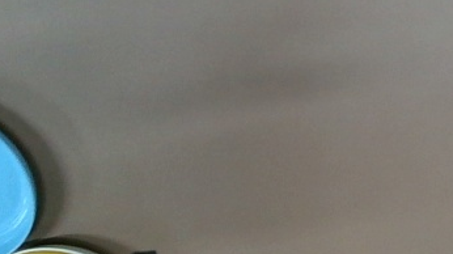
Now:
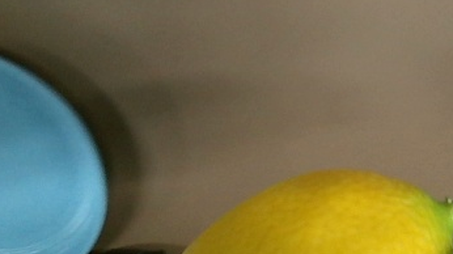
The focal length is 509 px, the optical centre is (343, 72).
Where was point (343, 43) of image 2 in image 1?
[156, 108]
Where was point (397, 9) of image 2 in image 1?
[185, 88]
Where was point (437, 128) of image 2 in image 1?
[225, 162]
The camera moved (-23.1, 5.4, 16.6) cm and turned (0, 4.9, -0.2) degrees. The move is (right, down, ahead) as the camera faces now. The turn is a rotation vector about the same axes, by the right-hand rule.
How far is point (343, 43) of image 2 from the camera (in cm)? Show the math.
Match in image 1: (156, 108)
Lens distortion: small
Without the rotation = (156, 108) rotated by (0, -4.9, 0.2) degrees = (105, 109)
Disparity in x = 105 - 343 = -238 px
Pixels from centre = 105 - 343 = -238 px
Depth = (focal length * move right - pixels from centre * move ahead) / disparity = (509 * (-23.1) - (-238) * 16.6) / (-238) = (-11757.9 - (-3950.8)) / (-238) = -7807.1 / (-238) = 32.8 cm
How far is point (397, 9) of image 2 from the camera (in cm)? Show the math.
Match in image 1: (185, 88)
Lens distortion: small
Without the rotation = (185, 88) rotated by (0, -4.9, 0.2) degrees = (136, 88)
Disparity in x = 136 - 397 = -261 px
Pixels from centre = 136 - 343 = -207 px
Depth = (focal length * move right - pixels from centre * move ahead) / disparity = (509 * (-23.1) - (-207) * 16.6) / (-261) = (-11757.9 - (-3436.2)) / (-261) = -8321.7 / (-261) = 31.9 cm
